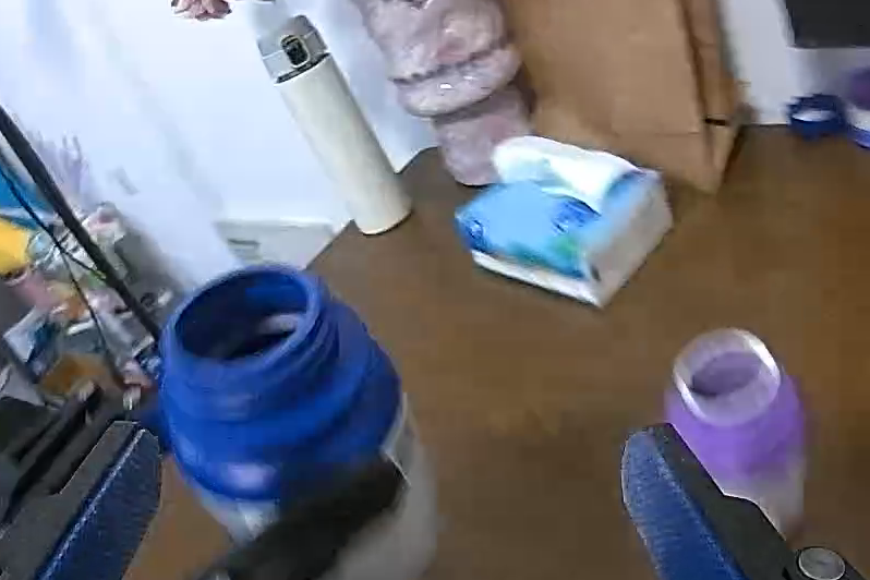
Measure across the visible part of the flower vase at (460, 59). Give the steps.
Physical size: about 11.9 cm
Edge pixels: (396, 90), (509, 37)
Size in pixels = sqrt((509 - 396)^2 + (90 - 37)^2) = 125 px
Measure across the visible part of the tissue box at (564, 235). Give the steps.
Physical size: about 7.5 cm
Edge pixels: (560, 192), (570, 296)
Size in pixels = sqrt((570 - 560)^2 + (296 - 192)^2) = 104 px
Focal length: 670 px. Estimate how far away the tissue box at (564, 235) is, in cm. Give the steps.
Depth = focal length * physical size / size in pixels = 670 * 7.5 / 104 = 48.3 cm
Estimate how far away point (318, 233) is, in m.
1.203
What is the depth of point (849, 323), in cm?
32.6
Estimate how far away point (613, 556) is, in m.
0.295
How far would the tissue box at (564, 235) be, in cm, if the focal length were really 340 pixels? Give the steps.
Depth = focal length * physical size / size in pixels = 340 * 7.5 / 104 = 24.5 cm
